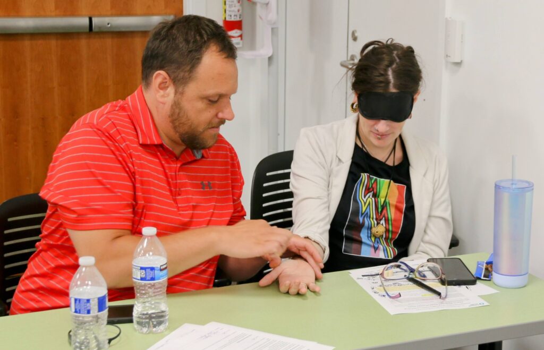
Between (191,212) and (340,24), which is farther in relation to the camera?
(340,24)

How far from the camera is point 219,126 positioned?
1.83 metres

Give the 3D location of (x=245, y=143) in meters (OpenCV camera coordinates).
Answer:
(-0.17, -0.21, 4.12)

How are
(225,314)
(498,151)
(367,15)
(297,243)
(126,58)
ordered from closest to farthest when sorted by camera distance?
1. (225,314)
2. (297,243)
3. (498,151)
4. (367,15)
5. (126,58)

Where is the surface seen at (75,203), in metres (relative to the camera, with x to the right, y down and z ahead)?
(-0.49, 0.07, 1.58)

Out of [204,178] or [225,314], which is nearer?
[225,314]

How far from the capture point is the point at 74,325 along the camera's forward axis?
55.4 inches

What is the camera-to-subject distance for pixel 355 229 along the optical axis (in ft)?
7.14

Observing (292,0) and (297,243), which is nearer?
(297,243)

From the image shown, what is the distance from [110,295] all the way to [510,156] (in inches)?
53.6

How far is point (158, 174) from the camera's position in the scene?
5.81ft

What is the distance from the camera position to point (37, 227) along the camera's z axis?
81.2 inches

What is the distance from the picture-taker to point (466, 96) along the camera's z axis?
2.35 metres

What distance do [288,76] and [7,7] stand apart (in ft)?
5.28

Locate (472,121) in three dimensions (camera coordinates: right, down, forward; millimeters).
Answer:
(731, -194, 2332)

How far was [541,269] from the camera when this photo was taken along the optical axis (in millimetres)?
2047

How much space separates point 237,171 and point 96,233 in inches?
23.7

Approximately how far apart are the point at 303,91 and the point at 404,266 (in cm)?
212

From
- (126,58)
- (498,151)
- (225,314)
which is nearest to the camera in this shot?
(225,314)

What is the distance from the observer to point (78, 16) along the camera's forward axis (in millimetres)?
3562

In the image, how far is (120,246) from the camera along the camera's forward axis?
1.60 meters

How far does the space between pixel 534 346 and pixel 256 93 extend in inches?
96.1

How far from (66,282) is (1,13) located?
7.22 feet
